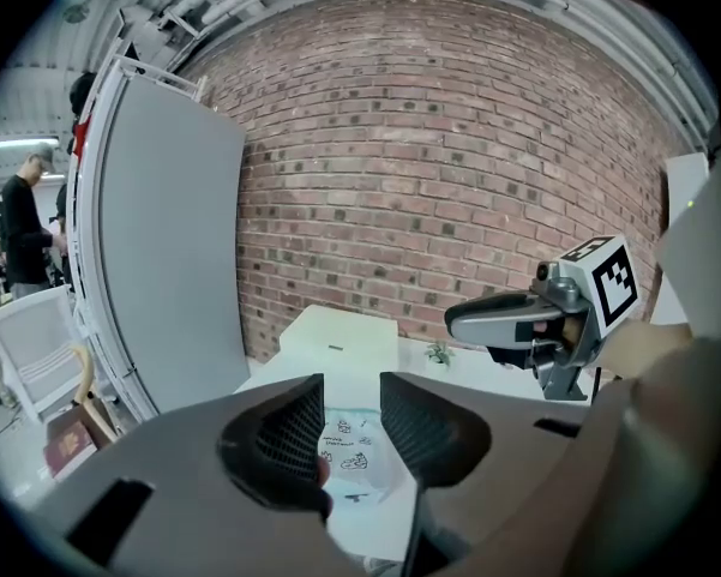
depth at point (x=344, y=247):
64 cm
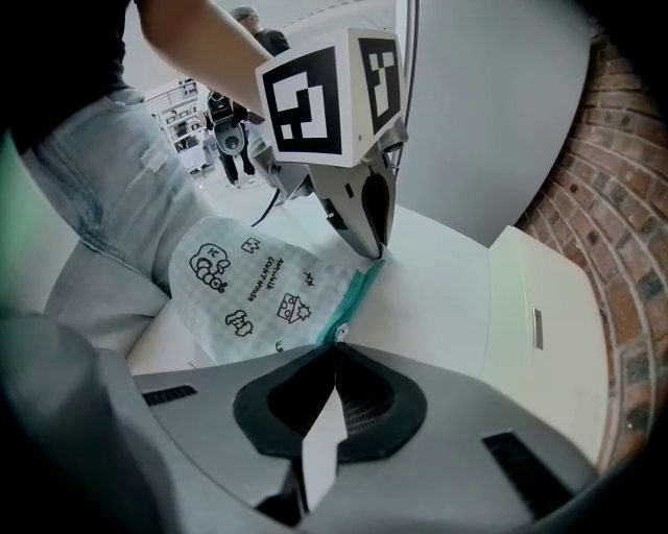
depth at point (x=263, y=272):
13 cm
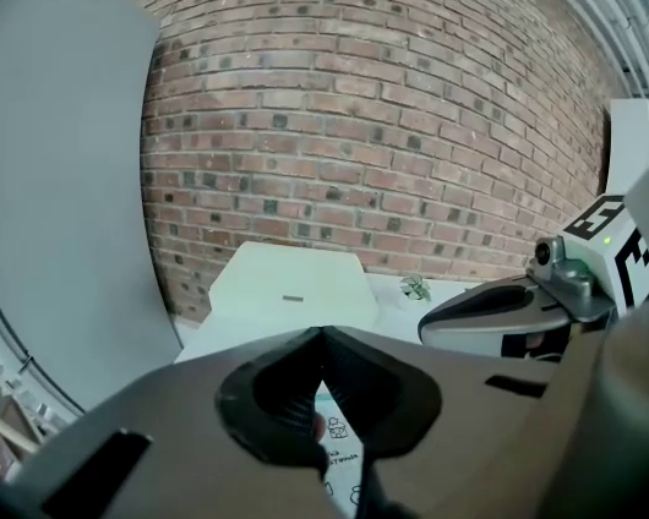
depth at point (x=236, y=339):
31 cm
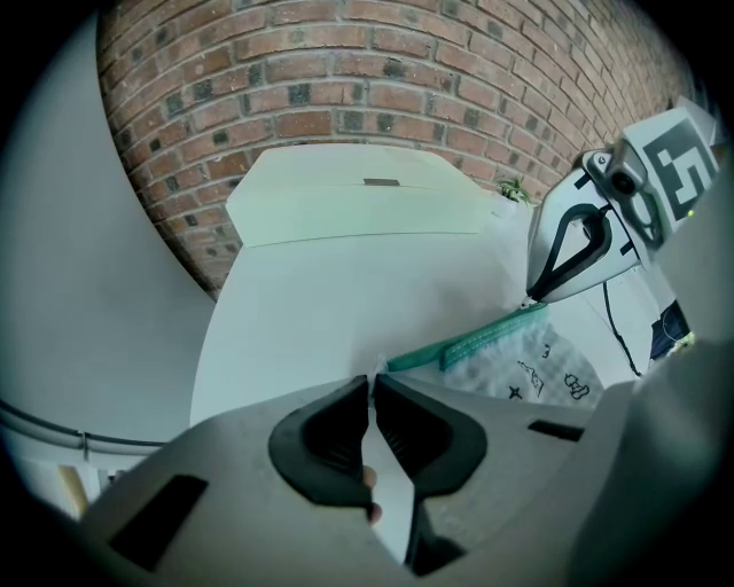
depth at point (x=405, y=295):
16 cm
